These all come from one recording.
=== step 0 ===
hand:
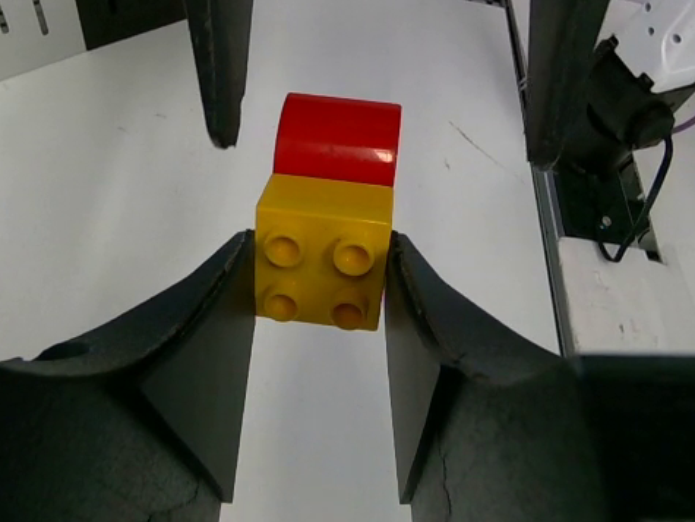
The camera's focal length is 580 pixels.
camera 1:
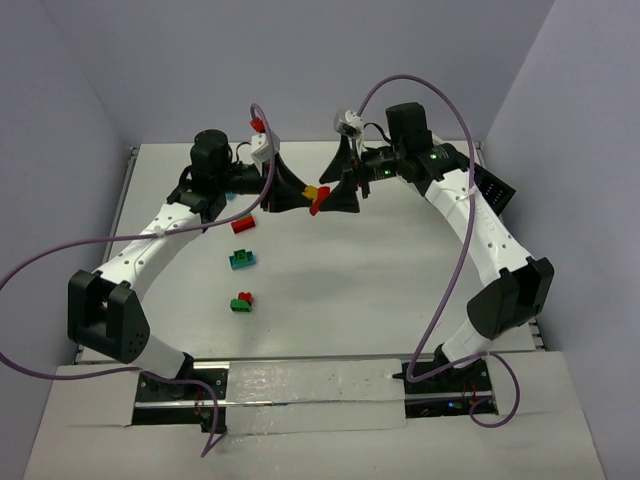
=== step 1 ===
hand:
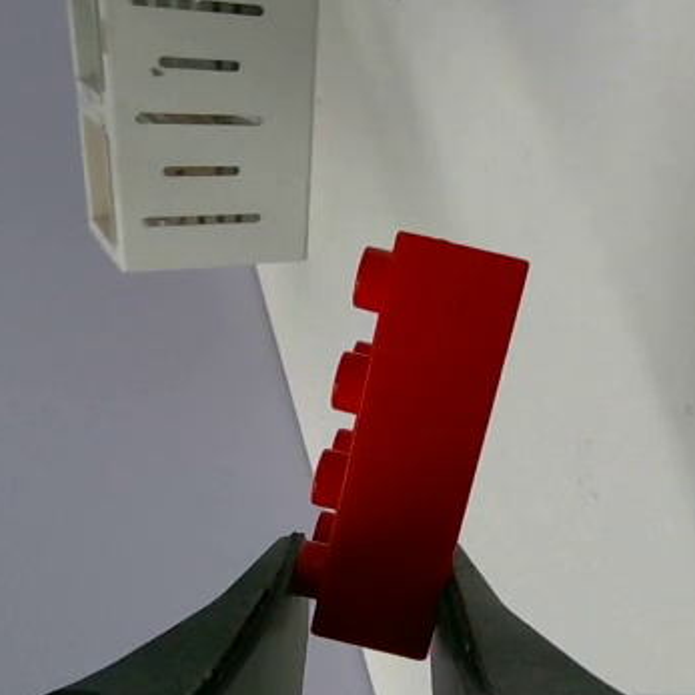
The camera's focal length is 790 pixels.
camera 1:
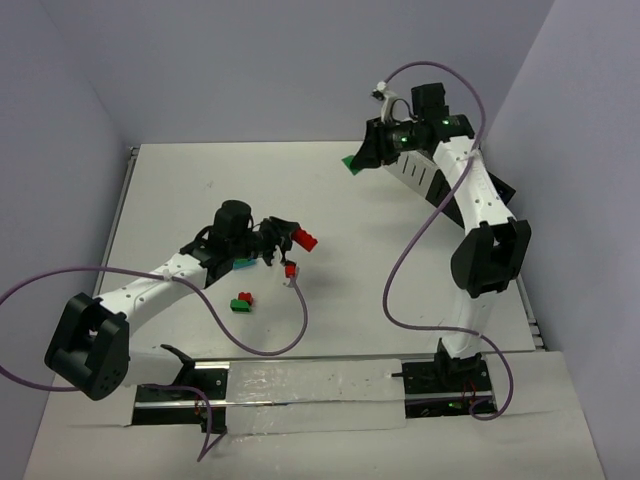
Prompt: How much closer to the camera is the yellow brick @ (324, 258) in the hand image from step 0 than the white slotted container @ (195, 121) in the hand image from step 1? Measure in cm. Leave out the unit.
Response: 34.6

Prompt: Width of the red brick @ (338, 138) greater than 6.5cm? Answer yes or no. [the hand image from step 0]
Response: No

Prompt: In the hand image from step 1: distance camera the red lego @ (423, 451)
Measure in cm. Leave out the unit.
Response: 11.6

